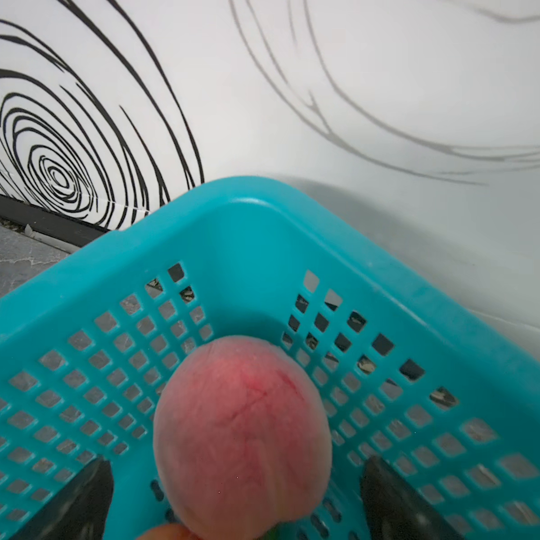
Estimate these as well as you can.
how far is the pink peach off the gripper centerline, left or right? Right 0.001 metres
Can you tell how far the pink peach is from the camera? 0.101 metres
